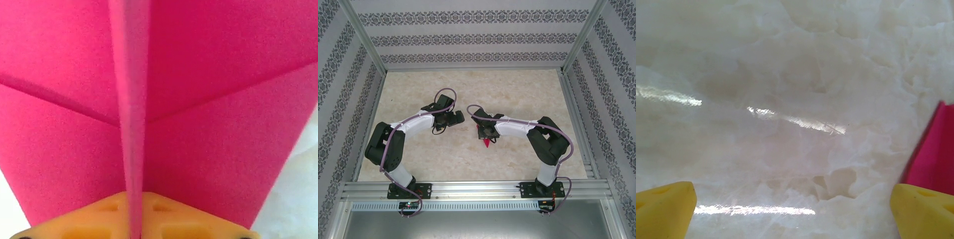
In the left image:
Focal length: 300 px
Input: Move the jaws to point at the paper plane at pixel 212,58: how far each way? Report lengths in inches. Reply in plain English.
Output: Depth aside, aligning with the paper plane at pixel 212,58 needs a move of 0.7 in right and 1.8 in up.
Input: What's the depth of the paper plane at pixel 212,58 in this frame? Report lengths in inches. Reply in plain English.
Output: The camera sees the paper plane at pixel 212,58 at a depth of 3.0 in.
